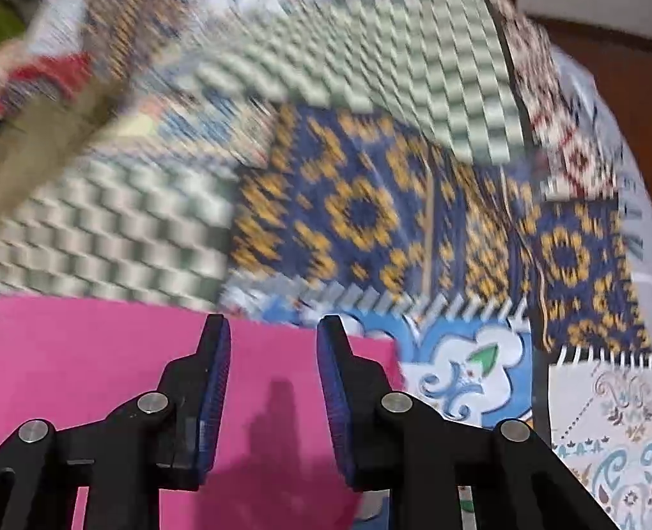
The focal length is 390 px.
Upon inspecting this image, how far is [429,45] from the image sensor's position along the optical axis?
30.4 centimetres

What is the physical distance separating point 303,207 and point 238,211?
3.8cm

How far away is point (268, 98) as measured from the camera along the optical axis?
24.5 centimetres

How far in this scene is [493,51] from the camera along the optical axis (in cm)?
27.9

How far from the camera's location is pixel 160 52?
425mm

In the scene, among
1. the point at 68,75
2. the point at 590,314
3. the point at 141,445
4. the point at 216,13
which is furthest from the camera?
the point at 68,75

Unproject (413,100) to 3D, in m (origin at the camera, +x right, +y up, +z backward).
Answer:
(0.074, 0.131, -0.297)

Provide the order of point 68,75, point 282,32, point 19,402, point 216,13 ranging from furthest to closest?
1. point 68,75
2. point 216,13
3. point 282,32
4. point 19,402

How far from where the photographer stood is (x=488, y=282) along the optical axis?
21.5 cm

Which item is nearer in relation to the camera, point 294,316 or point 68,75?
point 294,316

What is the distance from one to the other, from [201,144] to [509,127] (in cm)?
22.2

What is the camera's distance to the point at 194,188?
0.705 ft

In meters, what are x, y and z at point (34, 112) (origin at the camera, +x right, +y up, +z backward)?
(-0.337, 0.175, -0.345)

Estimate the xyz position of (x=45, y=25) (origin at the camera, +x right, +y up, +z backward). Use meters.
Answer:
(-0.460, 0.400, -0.448)

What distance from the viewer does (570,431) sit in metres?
0.160

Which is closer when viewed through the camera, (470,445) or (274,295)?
(470,445)

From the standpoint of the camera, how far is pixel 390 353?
0.198 m

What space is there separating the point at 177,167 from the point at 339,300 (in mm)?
123

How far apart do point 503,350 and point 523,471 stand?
14.8 cm

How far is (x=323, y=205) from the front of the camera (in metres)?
0.228

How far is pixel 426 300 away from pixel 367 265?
0.131 feet

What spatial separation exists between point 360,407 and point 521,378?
144 millimetres

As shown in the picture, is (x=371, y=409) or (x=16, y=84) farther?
(x=16, y=84)
